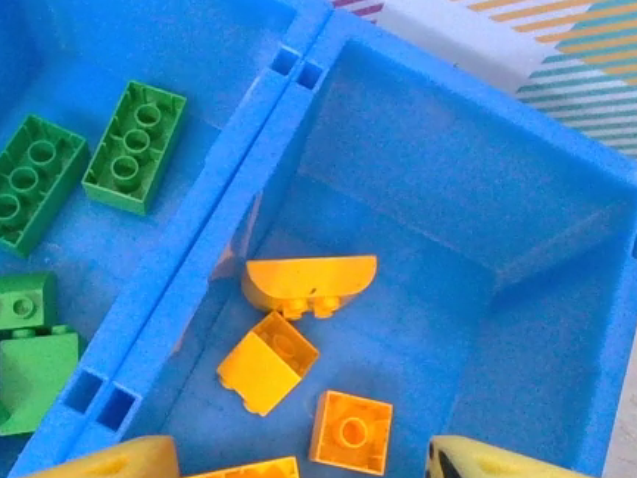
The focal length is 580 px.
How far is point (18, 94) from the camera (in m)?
0.305
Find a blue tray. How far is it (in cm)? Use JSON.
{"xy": [511, 228], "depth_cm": 28.2}
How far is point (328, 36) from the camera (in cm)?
22.3
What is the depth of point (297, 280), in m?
0.272
